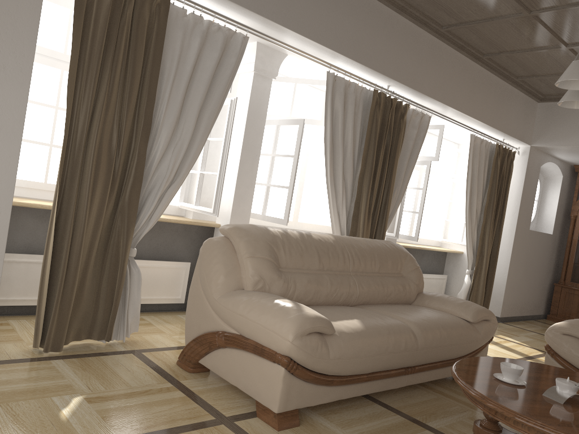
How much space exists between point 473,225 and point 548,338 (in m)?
2.55

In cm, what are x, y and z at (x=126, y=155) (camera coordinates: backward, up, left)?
(-312, 39, 101)

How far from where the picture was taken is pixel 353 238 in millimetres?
3760

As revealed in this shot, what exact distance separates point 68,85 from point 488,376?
2670mm

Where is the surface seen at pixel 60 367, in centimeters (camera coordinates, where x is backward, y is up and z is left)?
(-269, -81, 123)

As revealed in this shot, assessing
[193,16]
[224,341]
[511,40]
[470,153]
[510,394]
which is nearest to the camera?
[510,394]

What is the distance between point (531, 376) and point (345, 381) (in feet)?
3.11

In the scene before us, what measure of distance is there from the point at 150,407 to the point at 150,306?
6.00 ft

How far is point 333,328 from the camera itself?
8.36 ft

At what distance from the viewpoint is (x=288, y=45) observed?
374 centimetres

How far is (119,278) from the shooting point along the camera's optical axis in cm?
309

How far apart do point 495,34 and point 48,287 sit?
4230mm

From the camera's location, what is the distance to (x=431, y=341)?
10.2ft

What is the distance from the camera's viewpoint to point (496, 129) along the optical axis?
5.78m

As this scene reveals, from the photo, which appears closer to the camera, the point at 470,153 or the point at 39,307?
the point at 39,307

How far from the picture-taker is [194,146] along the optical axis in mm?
3427

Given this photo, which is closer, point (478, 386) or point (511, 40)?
point (478, 386)

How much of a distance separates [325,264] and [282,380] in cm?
108

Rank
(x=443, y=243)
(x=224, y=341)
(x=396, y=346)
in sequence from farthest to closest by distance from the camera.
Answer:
(x=443, y=243) > (x=396, y=346) > (x=224, y=341)

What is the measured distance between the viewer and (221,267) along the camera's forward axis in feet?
9.49

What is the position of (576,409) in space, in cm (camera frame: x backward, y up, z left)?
(-216, -83, -124)

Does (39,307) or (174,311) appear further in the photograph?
(174,311)

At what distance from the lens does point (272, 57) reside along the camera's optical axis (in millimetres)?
4149
